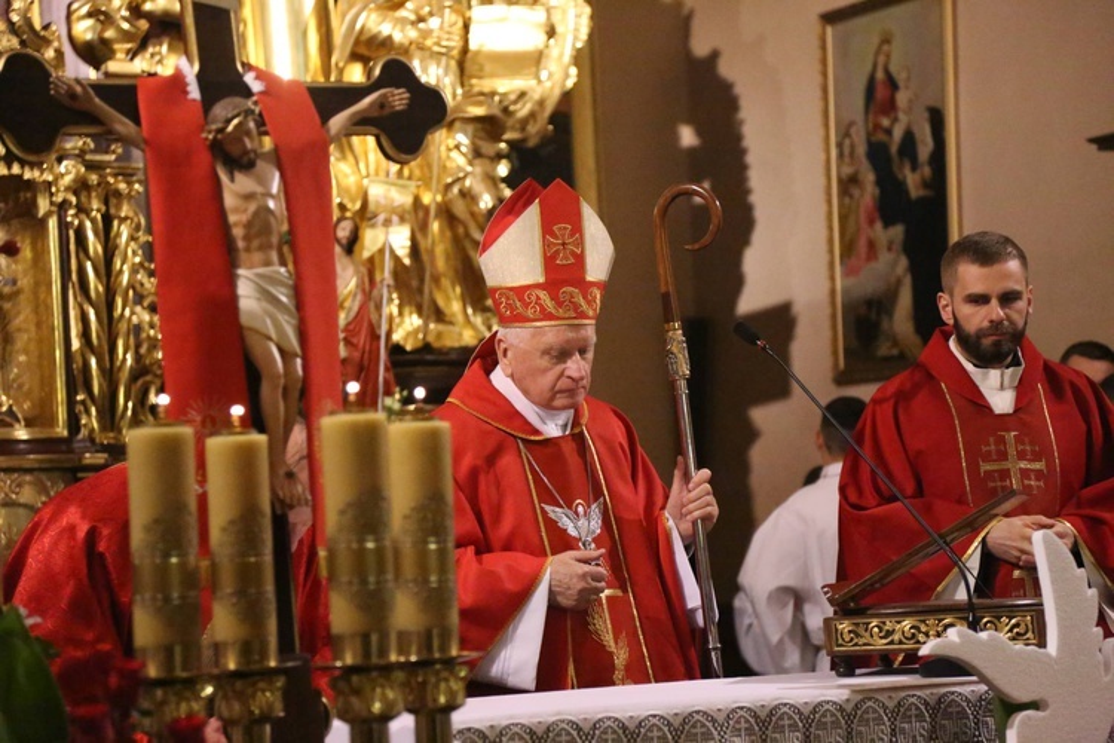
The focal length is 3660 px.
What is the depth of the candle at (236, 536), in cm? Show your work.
Edge pixels: (236, 433), (245, 669)
Real size ≈ 26.5 cm
Size in the image = √((245 − 236)² + (669 − 433)²) = 236 px
Distance = focal length × real size ÷ size in the image = 3660 × 26.5 ÷ 236 = 411.0 cm
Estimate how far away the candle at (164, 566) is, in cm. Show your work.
Edge pixels: (159, 426), (167, 678)
Real size ≈ 27.7 cm
Size in the image = √((167 − 159)² + (678 − 426)²) = 252 px
Distance = focal length × real size ÷ size in the image = 3660 × 27.7 ÷ 252 = 402.3 cm
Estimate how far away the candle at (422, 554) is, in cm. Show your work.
Edge pixels: (417, 418), (425, 660)
Real size ≈ 27.1 cm
Size in the image = √((425 − 417)² + (660 − 418)²) = 242 px
Distance = focal length × real size ÷ size in the image = 3660 × 27.1 ÷ 242 = 409.9 cm
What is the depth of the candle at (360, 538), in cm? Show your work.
Edge pixels: (351, 412), (363, 665)
Real size ≈ 27.8 cm
Size in the image = √((363 − 351)² + (665 − 412)²) = 253 px
Distance = focal length × real size ÷ size in the image = 3660 × 27.8 ÷ 253 = 402.2 cm
